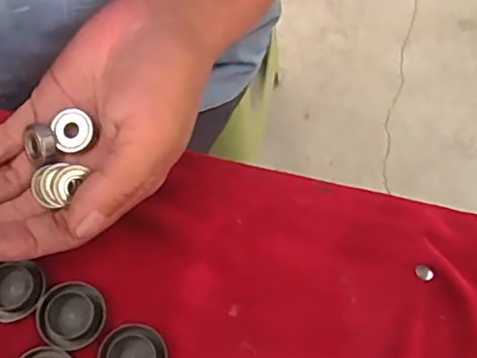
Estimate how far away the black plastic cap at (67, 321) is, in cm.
28.8
